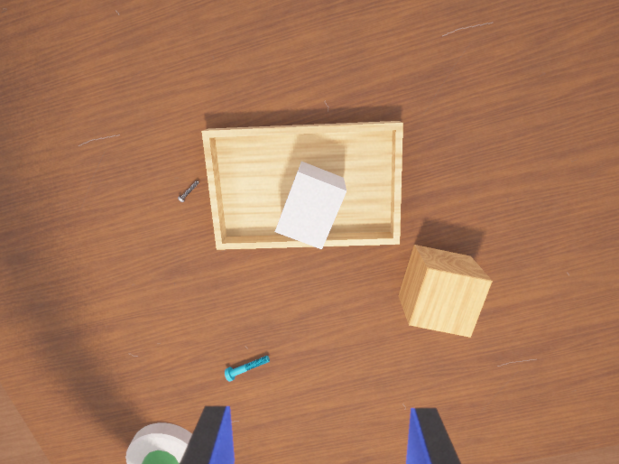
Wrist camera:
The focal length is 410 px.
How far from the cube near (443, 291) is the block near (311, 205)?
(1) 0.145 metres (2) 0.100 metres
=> (1) 0.145 metres
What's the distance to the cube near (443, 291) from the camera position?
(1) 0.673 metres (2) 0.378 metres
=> (2) 0.378 metres
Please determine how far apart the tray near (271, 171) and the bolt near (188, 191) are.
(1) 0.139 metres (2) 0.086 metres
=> (2) 0.086 metres
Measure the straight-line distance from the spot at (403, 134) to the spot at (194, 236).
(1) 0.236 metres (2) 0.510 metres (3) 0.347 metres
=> (1) 0.236 metres
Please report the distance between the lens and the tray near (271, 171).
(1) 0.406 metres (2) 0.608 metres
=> (1) 0.406 metres
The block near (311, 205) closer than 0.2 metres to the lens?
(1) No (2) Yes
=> (1) No
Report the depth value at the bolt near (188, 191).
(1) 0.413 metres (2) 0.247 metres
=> (1) 0.413 metres
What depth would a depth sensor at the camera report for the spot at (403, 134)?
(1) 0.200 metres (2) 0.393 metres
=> (2) 0.393 metres
